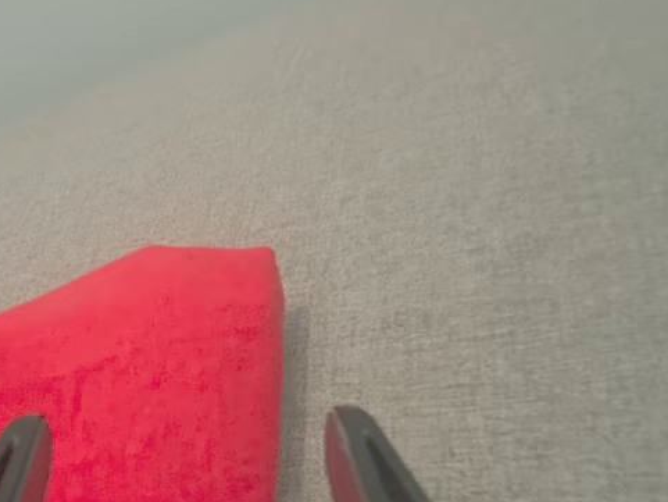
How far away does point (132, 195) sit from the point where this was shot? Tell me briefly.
That's 275 mm.
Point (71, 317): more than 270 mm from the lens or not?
No
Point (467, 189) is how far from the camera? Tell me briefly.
Approximately 207 mm.
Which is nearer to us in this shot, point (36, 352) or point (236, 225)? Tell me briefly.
Point (36, 352) is closest.
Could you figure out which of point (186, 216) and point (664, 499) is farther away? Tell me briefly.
Point (186, 216), I'd say.
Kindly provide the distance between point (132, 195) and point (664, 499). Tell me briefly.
The distance is about 211 mm.
